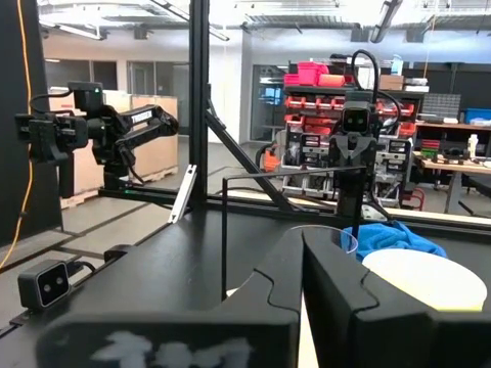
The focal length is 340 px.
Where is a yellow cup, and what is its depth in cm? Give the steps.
Pixel: (426, 275)
Endpoints: (377, 251), (482, 304)
Span in the image = sqrt((482 - 377)^2 + (304 - 251)^2) = 118 px
True span ≈ 8.0 cm
Depth = focal length * true span / span in the image = 340 * 8.0 / 118 = 23.1 cm
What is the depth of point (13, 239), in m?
2.073
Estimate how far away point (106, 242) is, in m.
2.270
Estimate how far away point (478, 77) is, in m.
3.554
